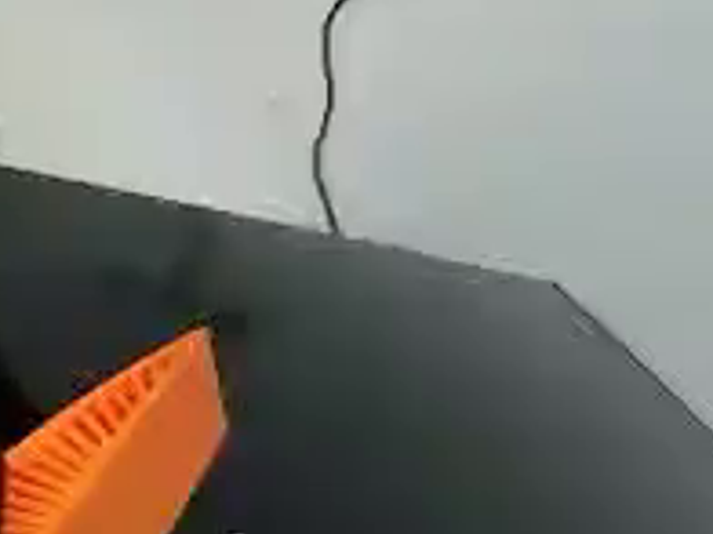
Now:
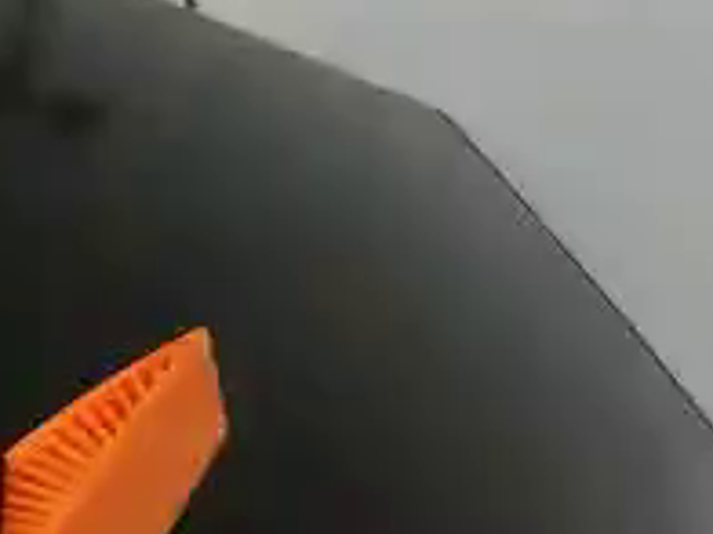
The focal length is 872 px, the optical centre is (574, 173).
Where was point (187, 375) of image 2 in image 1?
on the gripper
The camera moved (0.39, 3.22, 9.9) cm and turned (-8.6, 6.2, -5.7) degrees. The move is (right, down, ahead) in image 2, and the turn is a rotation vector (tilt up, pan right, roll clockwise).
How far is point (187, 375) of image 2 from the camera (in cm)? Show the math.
Same point in image 1: it moves with the camera, so can't triangulate
Depth by eye: about 16.5 cm
